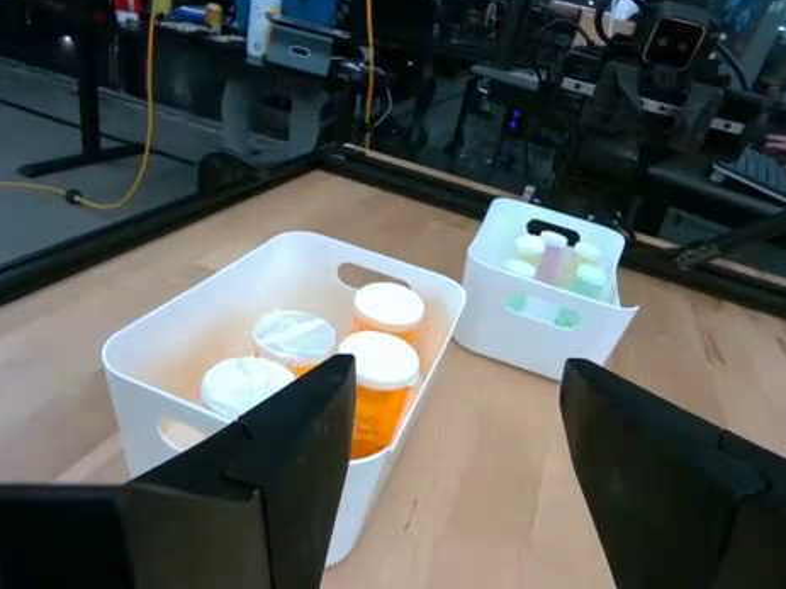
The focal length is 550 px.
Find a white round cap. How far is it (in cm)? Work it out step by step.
Pixel: (389, 302)
Edges: (360, 290), (419, 319)
Apparent span = √((419 - 360)² + (319 - 290)²) = 66 px
Actual span ≈ 4.4 cm
Distance = focal length · actual span / apparent span = 550 · 4.4 / 66 = 36.7 cm
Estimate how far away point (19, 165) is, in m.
2.730
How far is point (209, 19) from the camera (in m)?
2.453
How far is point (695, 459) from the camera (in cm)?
6.4
